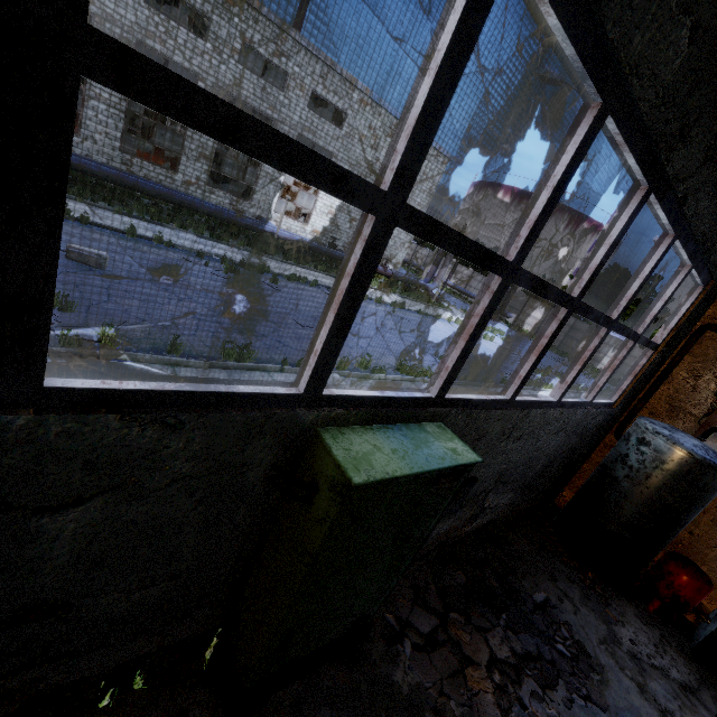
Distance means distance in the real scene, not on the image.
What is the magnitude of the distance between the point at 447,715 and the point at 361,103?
96.1 ft

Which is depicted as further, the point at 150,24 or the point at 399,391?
the point at 150,24

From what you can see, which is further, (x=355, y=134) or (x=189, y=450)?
(x=355, y=134)

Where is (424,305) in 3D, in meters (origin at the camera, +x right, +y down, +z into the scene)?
(5.06, -4.11, 27.66)

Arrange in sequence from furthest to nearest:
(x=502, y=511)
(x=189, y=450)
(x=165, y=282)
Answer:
(x=165, y=282) > (x=502, y=511) > (x=189, y=450)

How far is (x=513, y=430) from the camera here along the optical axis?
4293mm

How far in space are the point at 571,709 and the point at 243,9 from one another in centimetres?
2780

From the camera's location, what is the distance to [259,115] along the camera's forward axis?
36688 millimetres

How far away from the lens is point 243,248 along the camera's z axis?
1841 cm

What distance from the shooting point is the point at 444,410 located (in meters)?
3.11

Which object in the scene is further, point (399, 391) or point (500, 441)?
point (500, 441)

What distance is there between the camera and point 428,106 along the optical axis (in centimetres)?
163

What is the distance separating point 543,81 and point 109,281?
47.1 feet

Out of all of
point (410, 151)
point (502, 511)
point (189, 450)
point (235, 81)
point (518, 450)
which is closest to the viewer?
point (410, 151)

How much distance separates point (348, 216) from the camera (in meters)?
28.1

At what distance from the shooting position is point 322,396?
7.36 ft

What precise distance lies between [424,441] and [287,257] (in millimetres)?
19765

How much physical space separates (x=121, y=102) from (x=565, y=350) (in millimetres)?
41368

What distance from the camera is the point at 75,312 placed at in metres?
7.09

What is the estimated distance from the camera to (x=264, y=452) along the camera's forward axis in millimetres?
2168

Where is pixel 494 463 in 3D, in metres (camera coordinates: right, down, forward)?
(1.72, 1.33, 4.54)

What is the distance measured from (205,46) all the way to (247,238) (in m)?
9.51

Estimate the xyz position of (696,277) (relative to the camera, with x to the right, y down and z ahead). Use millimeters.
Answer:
(5002, -1203, 5309)
